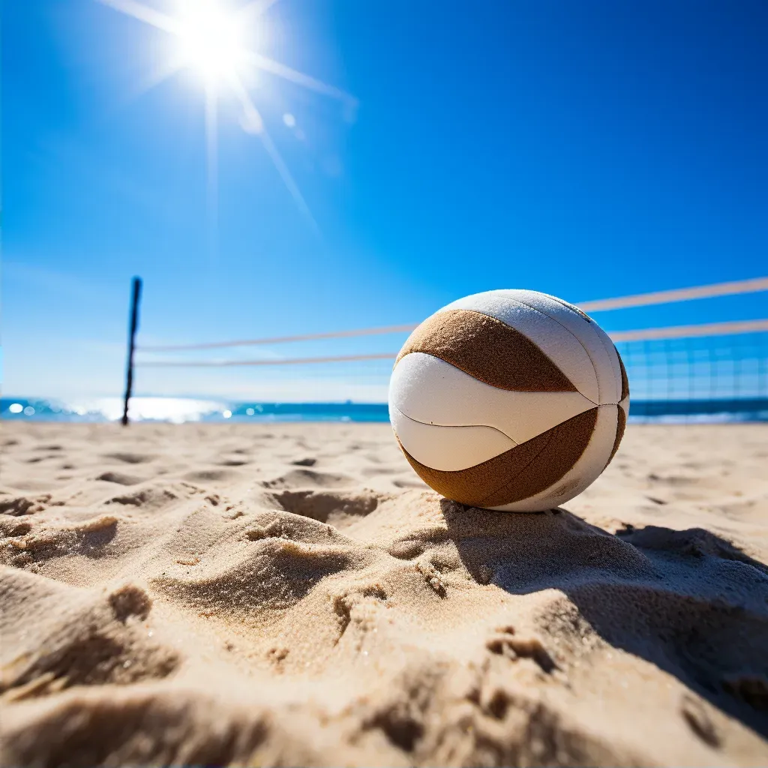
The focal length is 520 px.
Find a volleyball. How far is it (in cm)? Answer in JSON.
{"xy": [509, 401], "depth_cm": 44.1}
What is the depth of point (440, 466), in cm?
48.2
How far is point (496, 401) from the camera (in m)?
0.443
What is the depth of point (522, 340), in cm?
45.1
